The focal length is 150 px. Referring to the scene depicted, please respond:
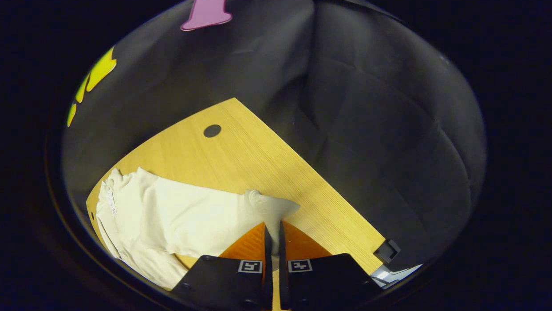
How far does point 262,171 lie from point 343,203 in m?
0.19

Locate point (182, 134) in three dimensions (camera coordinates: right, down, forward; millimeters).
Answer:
(-295, -77, 376)

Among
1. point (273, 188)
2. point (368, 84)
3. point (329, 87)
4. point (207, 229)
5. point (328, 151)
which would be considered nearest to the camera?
point (207, 229)

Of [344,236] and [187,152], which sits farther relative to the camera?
[187,152]

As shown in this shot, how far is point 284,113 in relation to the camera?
70.9 cm

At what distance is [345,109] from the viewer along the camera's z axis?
0.48m

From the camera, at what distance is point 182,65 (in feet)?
0.92

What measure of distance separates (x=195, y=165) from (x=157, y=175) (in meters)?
0.13

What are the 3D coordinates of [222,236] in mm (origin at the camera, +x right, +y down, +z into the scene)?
(-97, 164, 204)

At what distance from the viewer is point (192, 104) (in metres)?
0.42

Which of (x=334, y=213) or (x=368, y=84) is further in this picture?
(x=368, y=84)

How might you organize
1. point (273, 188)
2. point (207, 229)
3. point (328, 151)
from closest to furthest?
1. point (207, 229)
2. point (273, 188)
3. point (328, 151)

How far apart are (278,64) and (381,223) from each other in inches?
39.97

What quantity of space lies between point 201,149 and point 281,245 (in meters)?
0.33

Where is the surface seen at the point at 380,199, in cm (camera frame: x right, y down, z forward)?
(50.2, 23.7, 51.1)

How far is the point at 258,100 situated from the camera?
570 millimetres

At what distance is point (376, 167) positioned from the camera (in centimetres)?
48.0

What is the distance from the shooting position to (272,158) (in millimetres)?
329

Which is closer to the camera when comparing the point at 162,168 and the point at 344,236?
the point at 344,236

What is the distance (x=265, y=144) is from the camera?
0.35m

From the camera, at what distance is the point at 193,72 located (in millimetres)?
327

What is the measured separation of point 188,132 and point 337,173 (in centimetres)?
67.5

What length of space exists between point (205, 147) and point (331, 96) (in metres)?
0.50
